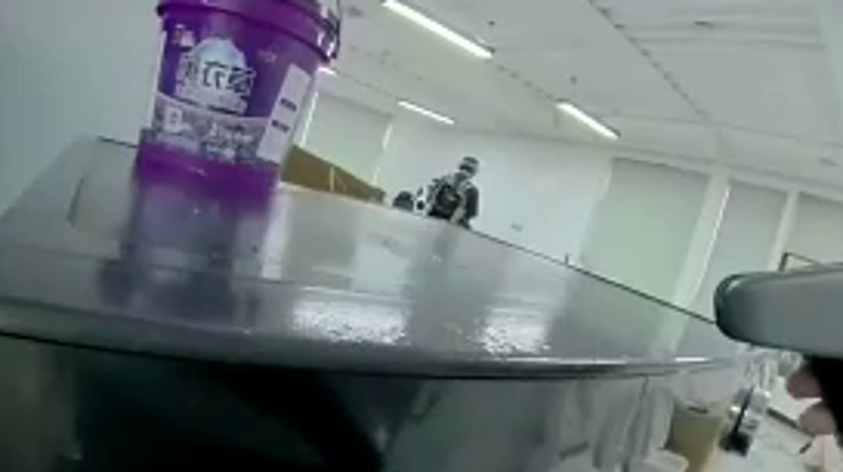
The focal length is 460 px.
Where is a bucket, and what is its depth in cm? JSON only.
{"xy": [248, 44], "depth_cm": 34.8}
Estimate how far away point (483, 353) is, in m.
0.12
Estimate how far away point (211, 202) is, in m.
0.24
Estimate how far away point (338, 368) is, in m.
0.11
